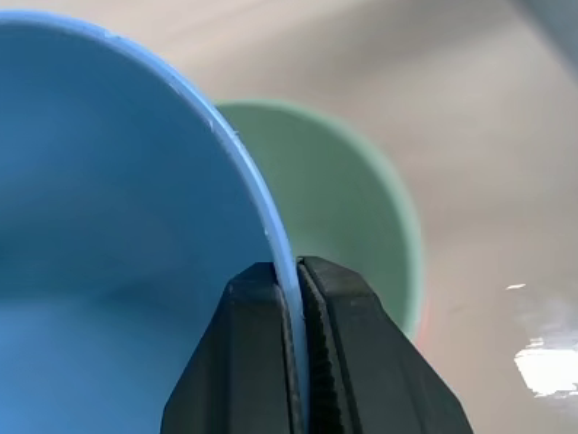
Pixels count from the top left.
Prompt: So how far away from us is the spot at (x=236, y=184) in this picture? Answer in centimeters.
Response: 9.1 centimeters.

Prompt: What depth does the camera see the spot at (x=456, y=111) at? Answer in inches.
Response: Close to 11.5 inches.

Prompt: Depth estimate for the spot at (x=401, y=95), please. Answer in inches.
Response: It's roughly 12.1 inches from the lens.

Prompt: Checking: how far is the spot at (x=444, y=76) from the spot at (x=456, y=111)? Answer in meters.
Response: Somewhere around 0.025 meters.

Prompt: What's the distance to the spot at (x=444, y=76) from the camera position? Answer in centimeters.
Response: Roughly 30.6 centimeters.

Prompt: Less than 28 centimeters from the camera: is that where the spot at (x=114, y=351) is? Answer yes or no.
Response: Yes.

